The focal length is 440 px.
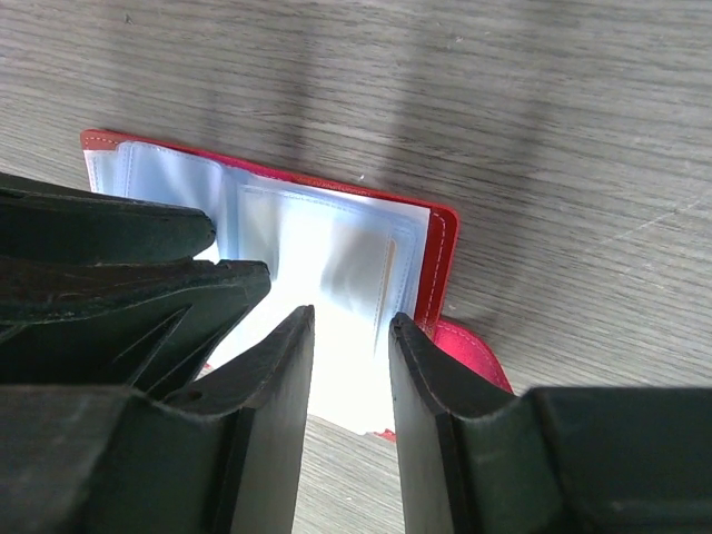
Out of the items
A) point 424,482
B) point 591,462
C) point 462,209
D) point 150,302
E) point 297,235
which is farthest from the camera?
point 297,235

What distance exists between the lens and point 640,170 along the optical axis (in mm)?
111

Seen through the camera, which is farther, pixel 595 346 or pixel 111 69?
pixel 111 69

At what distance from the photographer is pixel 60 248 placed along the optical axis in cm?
12.8

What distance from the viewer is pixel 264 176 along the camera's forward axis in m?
0.155

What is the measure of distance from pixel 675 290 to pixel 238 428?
0.397ft

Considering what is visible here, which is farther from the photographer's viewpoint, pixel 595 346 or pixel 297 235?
pixel 297 235

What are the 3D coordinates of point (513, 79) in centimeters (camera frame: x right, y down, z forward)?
(4.1, -4.9, 11.4)

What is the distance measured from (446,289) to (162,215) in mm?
100

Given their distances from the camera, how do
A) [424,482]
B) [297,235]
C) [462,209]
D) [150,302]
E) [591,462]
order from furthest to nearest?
[297,235] → [462,209] → [150,302] → [424,482] → [591,462]

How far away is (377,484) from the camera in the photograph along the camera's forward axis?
0.666 ft

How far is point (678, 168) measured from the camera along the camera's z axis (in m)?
0.107

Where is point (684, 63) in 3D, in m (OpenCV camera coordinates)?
(0.075, -0.046, 0.099)

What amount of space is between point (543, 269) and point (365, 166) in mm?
64

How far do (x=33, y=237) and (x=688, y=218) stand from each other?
6.91 inches

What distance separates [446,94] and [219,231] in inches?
3.90

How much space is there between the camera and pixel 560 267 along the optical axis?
12.9cm

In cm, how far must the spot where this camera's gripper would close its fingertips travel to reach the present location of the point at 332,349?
2.7

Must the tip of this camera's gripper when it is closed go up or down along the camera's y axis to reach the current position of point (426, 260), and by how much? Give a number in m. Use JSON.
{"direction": "up", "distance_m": 0.020}

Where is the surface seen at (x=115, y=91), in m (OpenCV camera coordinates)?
(-0.096, -0.069, 0.171)

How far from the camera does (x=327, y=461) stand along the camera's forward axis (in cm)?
21.1

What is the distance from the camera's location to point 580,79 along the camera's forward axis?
108 millimetres

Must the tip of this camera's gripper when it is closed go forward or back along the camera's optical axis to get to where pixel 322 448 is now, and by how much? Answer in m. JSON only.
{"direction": "forward", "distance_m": 0.059}

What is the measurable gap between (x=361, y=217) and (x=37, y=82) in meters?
0.159

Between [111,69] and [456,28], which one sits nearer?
[456,28]

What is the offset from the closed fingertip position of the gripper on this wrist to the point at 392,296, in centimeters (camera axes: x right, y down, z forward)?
(1.5, -0.8, 0.2)

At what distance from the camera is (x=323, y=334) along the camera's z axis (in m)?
0.170
